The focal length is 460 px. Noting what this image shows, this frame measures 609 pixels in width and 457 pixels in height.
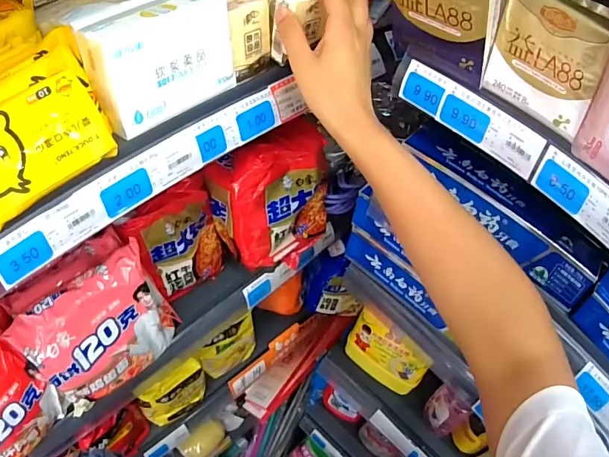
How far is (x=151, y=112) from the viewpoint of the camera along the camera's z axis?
0.340 m

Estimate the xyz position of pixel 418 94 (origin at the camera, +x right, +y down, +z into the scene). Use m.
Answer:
(0.105, -0.119, 0.389)

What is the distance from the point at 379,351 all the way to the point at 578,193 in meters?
0.467

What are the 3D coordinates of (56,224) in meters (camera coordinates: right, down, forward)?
(-0.179, -0.006, 0.300)

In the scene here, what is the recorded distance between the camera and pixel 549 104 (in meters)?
0.323

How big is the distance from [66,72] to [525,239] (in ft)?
1.374

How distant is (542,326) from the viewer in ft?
0.956

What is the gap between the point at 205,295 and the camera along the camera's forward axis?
598 millimetres

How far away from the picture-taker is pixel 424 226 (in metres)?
0.335

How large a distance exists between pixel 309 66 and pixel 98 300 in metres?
0.299

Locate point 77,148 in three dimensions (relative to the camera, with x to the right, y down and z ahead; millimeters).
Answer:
(-165, -64, 306)

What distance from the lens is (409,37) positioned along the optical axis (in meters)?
0.381

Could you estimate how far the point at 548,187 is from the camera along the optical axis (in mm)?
336

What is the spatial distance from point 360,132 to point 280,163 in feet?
0.578

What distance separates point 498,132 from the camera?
35.1 centimetres

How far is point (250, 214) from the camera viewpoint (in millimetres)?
537
